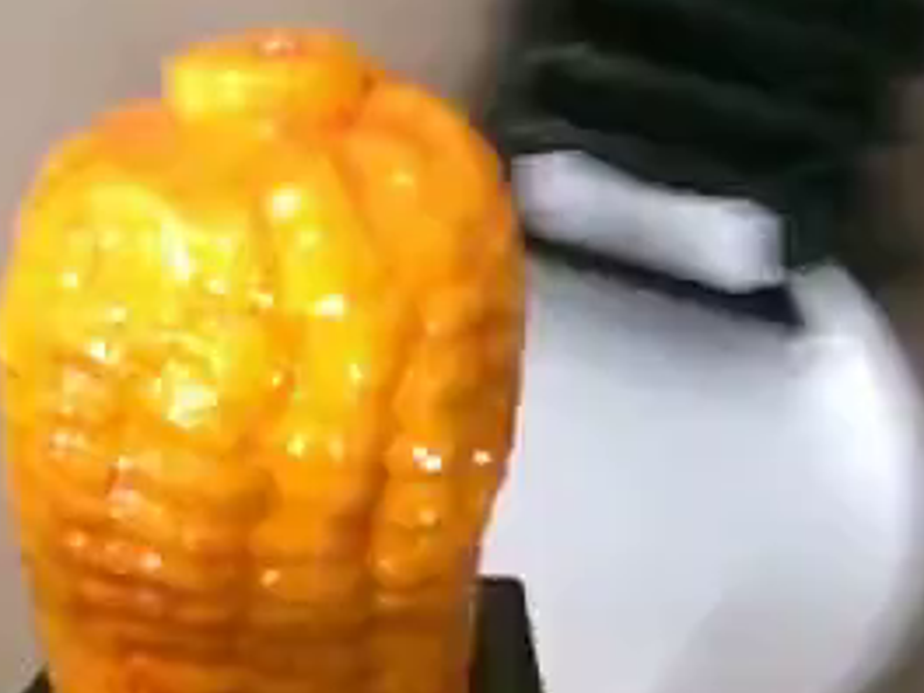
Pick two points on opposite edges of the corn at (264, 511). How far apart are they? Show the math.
Real size ≈ 4.5 cm
Endpoints: (12, 511), (488, 511)
Size in pixels = 488 - 12 = 476 px
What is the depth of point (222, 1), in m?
0.442
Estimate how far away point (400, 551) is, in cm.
11.9
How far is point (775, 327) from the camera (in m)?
0.434
